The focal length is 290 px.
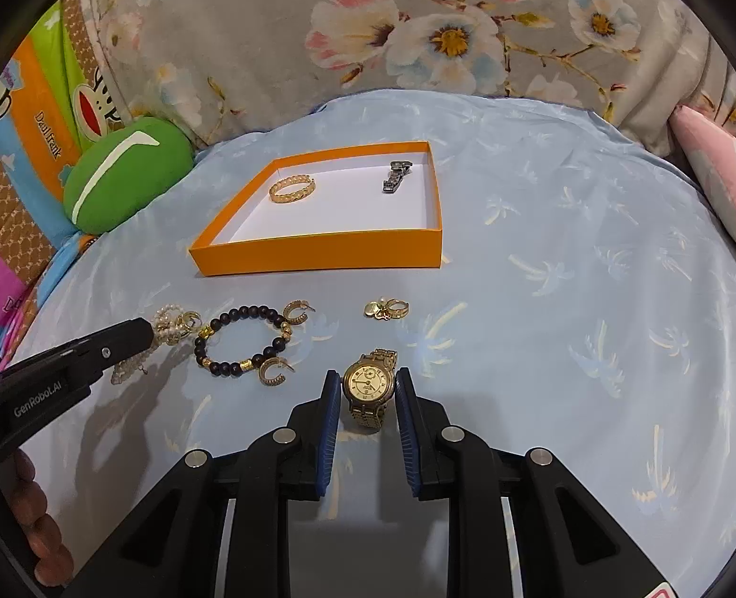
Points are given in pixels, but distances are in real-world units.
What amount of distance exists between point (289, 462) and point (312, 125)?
1.825 feet

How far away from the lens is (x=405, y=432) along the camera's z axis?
8.5cm

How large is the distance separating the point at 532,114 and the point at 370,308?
0.47 m

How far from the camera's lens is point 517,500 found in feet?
0.19

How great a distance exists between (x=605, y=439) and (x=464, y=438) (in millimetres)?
102

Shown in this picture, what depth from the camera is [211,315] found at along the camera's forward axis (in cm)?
20.4

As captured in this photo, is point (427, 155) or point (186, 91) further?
point (186, 91)

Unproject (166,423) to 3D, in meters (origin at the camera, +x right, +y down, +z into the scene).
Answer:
(-0.128, 0.078, 0.142)

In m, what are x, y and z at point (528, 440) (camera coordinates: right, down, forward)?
(0.076, 0.066, 0.112)

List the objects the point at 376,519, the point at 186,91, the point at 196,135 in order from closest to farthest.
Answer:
the point at 376,519 → the point at 186,91 → the point at 196,135

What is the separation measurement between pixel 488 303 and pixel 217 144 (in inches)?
26.77

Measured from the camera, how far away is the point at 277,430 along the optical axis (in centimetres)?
7.7

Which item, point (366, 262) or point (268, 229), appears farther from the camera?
point (268, 229)

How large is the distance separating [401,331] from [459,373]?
4.3 cm

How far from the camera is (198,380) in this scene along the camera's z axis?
0.534 ft

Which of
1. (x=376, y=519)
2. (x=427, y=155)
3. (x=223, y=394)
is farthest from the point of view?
(x=427, y=155)

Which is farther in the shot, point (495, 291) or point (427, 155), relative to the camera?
point (427, 155)

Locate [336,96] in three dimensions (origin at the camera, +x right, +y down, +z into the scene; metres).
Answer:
(-0.063, -0.408, 0.487)

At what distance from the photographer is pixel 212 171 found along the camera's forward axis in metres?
0.45

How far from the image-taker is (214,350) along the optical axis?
0.18 metres

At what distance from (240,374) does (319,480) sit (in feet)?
0.39

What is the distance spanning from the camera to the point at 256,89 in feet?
1.51

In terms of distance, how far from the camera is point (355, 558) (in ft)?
0.29
